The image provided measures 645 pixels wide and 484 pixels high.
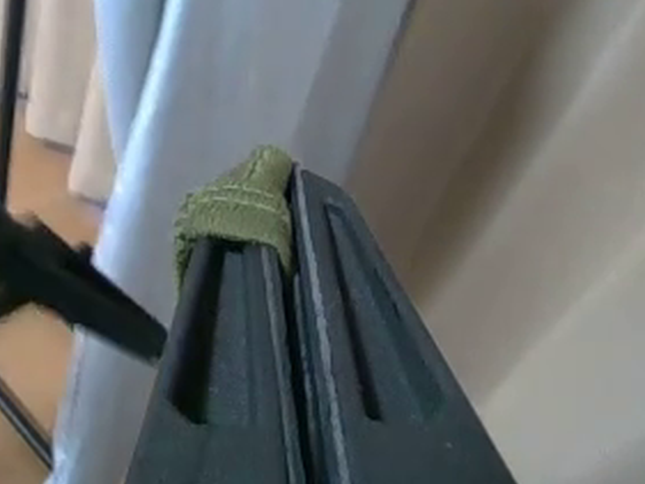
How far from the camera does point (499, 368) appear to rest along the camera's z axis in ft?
2.885

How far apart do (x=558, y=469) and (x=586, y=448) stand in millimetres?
51

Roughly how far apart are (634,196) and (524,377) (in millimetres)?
251

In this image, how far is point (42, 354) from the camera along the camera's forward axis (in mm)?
1063

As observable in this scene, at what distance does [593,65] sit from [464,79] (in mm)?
124

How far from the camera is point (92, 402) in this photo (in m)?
0.499

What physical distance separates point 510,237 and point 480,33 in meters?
0.210

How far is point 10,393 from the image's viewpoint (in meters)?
1.010

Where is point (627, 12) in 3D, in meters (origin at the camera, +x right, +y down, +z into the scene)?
(0.251, -0.191, 0.648)

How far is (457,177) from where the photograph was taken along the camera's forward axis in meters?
0.814

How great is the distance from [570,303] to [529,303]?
0.143 ft

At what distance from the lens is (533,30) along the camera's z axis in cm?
70.2

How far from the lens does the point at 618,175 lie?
713mm

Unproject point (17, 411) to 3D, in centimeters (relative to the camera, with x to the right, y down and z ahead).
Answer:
(-42.3, 23.8, 99.3)

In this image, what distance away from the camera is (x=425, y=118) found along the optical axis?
80.0 cm

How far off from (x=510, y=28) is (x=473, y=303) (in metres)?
0.304

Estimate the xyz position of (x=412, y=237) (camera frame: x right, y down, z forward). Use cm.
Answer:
(10.1, -0.5, 88.3)

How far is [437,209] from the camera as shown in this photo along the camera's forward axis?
2.781 ft
